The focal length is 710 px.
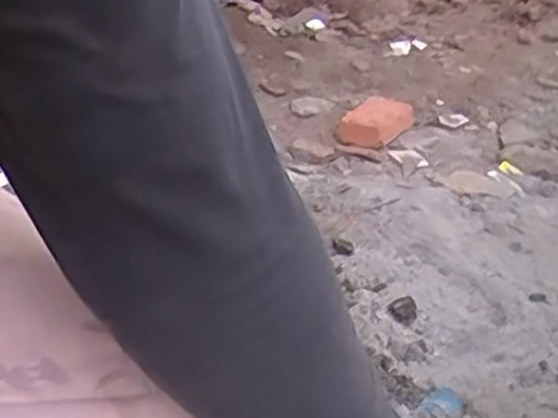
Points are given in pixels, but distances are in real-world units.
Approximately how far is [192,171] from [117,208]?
0.094 feet

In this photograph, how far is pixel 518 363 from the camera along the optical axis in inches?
29.73

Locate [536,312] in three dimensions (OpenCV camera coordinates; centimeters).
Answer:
(30.7, 12.4, 83.3)

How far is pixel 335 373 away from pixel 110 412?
11.2cm

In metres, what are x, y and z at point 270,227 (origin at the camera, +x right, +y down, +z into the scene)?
(-0.003, 0.007, 0.282)

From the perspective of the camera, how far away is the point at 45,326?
1.131 feet

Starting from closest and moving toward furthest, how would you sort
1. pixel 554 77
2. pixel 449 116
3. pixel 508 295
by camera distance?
pixel 508 295
pixel 449 116
pixel 554 77

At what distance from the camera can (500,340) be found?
2.626 ft

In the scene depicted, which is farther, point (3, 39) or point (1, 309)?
point (1, 309)

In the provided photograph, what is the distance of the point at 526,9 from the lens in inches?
68.46

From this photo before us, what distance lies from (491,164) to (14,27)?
1.013 m

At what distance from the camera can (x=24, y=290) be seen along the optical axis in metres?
0.345

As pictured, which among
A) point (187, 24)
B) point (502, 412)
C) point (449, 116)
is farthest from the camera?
point (449, 116)

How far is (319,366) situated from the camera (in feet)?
0.999

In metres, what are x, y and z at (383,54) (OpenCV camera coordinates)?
(0.226, -0.337, 1.530)

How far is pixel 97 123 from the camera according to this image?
0.231m

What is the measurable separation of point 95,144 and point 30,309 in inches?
5.59

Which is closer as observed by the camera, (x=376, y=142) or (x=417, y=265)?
(x=417, y=265)

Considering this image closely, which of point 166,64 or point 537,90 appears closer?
point 166,64

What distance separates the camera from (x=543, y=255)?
3.056ft

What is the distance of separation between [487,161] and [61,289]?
3.035 feet

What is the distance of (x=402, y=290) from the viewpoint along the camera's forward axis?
2.922 feet

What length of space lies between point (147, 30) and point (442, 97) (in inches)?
46.44
